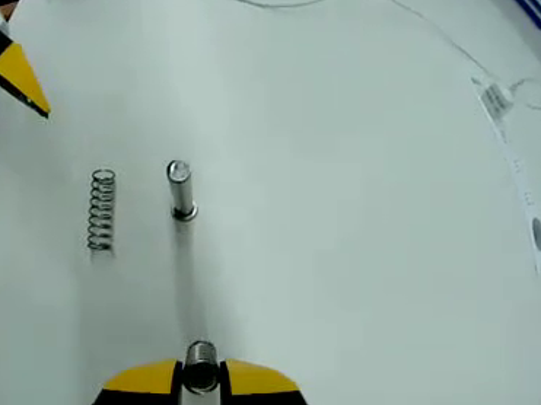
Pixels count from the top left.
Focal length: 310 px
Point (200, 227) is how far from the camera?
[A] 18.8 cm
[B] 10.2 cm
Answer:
A
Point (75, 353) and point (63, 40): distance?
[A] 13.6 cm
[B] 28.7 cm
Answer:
B
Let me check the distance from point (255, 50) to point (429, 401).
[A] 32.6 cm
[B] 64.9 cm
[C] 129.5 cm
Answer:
A
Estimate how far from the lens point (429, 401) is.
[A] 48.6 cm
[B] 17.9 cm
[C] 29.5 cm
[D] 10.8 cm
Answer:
B
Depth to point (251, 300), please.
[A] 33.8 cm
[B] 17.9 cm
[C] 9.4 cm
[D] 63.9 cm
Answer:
B
